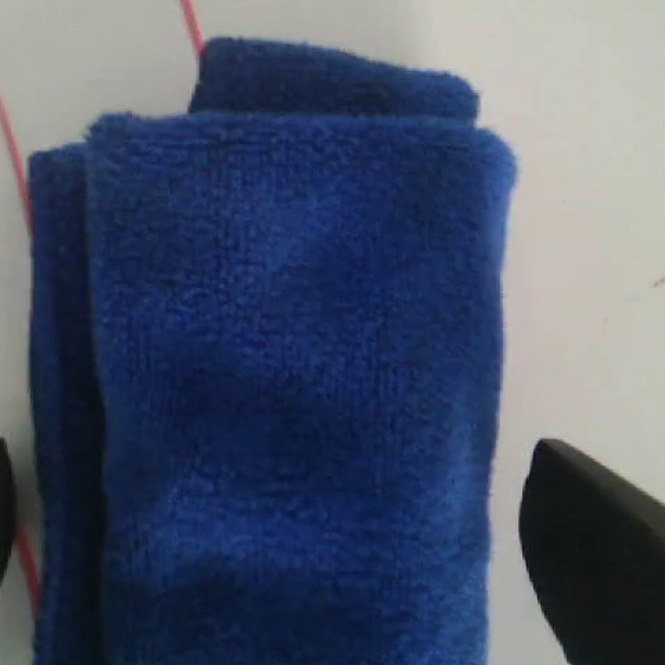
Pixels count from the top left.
What's the distance from my viewpoint to the blue cloth at (x=268, y=353)?
[1] 97 mm [2] 26 mm [3] 188 mm [4] 51 mm
Answer: 1
In the wrist-mounted camera's picture, how far above or below the tool's aim does the blue cloth at (x=268, y=353) appear?
[1] 31 mm down [2] 31 mm up
Answer: 2
